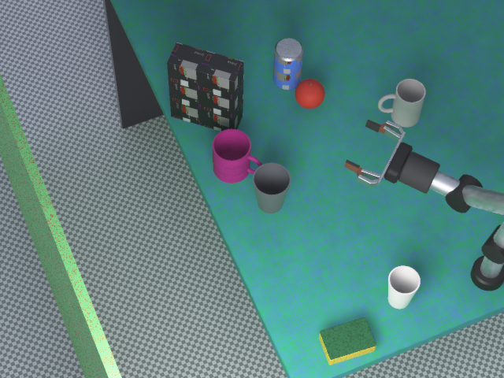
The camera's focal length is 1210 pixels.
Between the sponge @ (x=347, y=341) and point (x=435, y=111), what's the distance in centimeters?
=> 64 centimetres
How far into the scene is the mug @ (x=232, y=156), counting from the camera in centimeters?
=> 276 centimetres
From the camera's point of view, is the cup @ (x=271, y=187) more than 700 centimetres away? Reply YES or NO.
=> NO
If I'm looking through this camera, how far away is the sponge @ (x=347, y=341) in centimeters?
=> 250 centimetres
